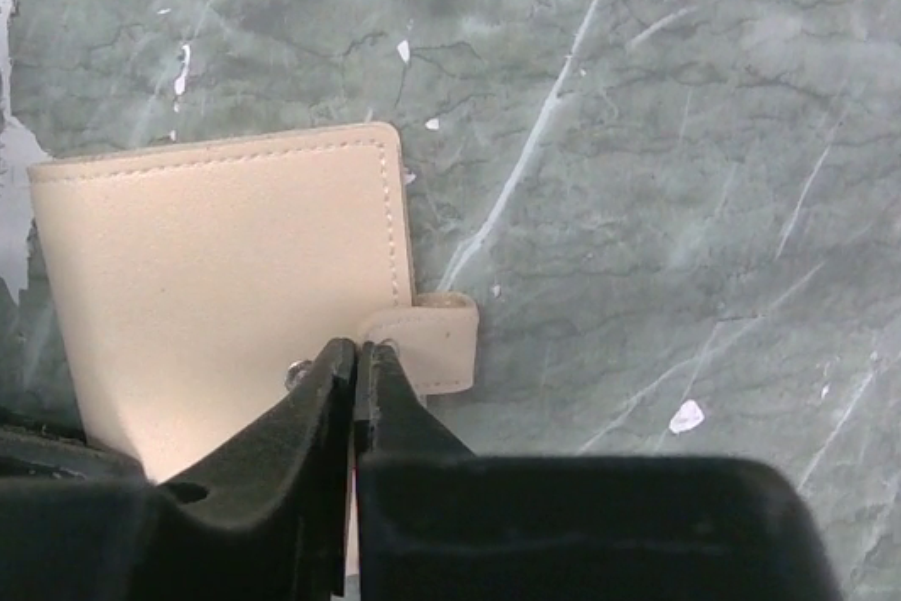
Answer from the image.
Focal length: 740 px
Report the depth value at the card holder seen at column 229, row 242. 152 mm
If I wanted my jaws lined up with the card holder, how far would I slide sideways? 27 mm to the left
